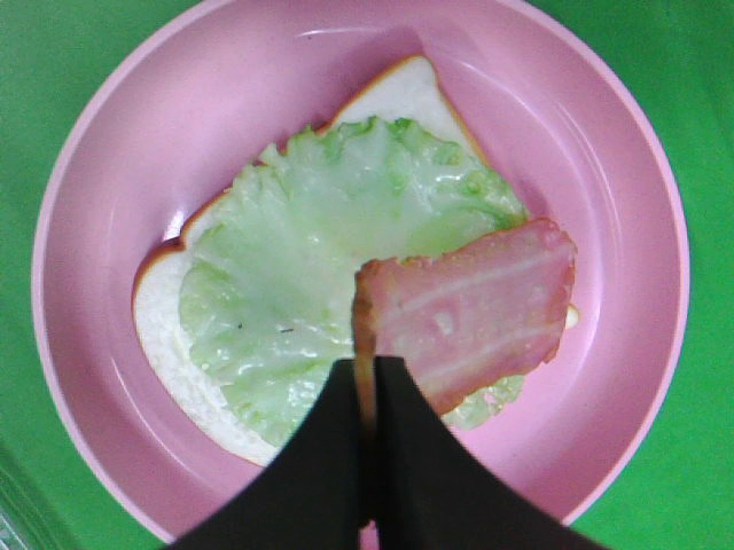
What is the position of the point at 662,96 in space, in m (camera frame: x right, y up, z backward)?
(0.111, 0.057, -0.214)

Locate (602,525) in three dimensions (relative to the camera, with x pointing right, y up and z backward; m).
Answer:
(0.101, -0.117, -0.242)

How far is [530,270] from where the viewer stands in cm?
17.5

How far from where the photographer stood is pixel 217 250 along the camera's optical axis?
182mm

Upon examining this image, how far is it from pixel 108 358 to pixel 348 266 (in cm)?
8.8

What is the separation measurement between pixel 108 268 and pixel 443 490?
0.514 ft

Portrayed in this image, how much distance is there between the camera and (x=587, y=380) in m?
0.22

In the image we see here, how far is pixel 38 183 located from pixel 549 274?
6.92 inches

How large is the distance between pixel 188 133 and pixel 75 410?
96 millimetres

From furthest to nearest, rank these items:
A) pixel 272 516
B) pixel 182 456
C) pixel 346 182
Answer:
pixel 182 456 > pixel 346 182 > pixel 272 516

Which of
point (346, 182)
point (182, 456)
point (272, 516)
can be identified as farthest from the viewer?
point (182, 456)

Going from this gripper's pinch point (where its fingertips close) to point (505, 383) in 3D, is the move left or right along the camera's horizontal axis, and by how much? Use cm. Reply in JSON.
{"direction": "right", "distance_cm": 4.8}

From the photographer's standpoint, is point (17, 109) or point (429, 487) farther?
point (17, 109)

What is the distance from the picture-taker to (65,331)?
0.18 m

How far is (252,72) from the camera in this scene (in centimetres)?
18.9

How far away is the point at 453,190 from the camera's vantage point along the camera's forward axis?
0.608 ft

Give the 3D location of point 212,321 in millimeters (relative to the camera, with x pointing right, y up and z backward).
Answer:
(-49, -23, -183)

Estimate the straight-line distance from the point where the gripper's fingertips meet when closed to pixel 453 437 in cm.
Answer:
3.7

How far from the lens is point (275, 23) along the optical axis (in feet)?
0.59

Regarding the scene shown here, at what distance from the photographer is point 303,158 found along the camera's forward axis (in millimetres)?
181

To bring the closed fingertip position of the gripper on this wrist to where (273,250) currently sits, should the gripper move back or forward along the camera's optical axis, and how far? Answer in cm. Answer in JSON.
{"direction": "forward", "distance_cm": 6.1}

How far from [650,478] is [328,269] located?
169 millimetres

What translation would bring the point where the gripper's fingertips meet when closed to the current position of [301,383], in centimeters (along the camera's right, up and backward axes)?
(-2.1, -1.3, -6.7)

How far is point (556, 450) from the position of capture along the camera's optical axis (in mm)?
215

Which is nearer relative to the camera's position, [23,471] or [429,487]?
[429,487]

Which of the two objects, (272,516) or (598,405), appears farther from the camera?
(598,405)

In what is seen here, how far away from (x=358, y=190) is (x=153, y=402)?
104mm
